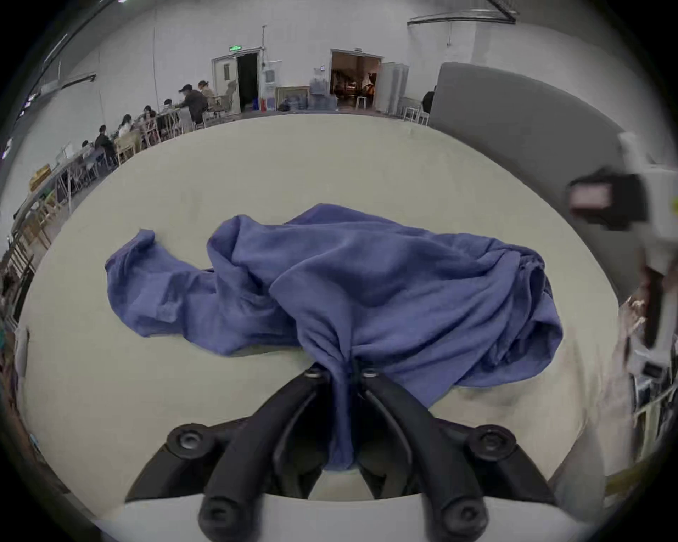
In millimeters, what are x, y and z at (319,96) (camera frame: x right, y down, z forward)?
(-553, -4850, 4237)

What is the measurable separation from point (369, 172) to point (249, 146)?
1.129ft

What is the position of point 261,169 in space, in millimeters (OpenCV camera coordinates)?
(-146, -190, 329)

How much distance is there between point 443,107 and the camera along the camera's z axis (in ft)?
2.79

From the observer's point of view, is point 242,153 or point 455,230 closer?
point 455,230

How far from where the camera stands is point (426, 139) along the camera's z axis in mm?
655

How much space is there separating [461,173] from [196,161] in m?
0.69

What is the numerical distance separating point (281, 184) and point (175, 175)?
30.4 centimetres

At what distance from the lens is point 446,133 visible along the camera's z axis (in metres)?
0.93

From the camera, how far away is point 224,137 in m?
0.54

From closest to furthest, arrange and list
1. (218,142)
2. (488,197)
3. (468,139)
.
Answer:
1. (488,197)
2. (218,142)
3. (468,139)

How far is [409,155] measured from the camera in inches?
17.64

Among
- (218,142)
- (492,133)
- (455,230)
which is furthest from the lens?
(492,133)

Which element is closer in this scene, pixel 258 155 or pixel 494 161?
pixel 258 155

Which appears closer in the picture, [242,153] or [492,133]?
[242,153]

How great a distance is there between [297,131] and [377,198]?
1.549ft

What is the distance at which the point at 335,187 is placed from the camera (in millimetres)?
290

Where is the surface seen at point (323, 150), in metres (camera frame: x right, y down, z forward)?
(-0.035, -0.278, 0.411)

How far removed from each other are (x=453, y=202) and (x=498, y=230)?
92 millimetres

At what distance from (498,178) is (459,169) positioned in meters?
0.19

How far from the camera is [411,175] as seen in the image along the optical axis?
1.162ft

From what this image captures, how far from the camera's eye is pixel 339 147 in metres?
0.43

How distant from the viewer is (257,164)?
0.34 metres
